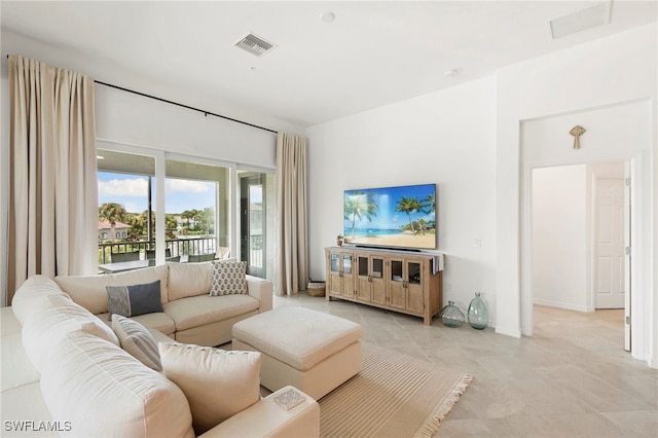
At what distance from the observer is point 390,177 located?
455cm

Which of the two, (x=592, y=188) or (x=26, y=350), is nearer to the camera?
(x=26, y=350)

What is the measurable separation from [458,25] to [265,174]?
357cm

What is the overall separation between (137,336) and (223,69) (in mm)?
2996

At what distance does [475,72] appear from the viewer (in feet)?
11.4

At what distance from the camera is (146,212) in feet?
12.4

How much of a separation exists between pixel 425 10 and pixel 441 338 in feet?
10.5

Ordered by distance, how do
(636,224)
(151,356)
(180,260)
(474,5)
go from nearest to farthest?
1. (151,356)
2. (474,5)
3. (636,224)
4. (180,260)

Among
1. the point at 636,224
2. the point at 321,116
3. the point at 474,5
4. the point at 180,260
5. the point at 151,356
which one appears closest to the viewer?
the point at 151,356

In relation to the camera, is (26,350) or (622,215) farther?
(622,215)

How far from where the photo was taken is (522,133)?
11.0 feet

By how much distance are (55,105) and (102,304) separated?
2.02 meters

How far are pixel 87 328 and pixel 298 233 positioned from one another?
4146mm

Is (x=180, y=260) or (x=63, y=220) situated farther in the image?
(x=180, y=260)

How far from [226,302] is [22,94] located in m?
2.71

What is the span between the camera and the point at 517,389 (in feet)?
7.50

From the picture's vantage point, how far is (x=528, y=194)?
3.31 metres

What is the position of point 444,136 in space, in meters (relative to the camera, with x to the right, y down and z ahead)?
(1.57, -1.12, 4.00)

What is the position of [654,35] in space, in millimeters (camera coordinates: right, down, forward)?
(2876, -1622, 2600)

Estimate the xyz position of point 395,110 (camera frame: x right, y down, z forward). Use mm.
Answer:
(1006, -1645, 4461)

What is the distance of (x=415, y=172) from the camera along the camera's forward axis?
14.0 ft

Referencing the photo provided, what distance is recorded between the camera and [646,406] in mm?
2062

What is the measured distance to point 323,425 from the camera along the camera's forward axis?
1895 mm
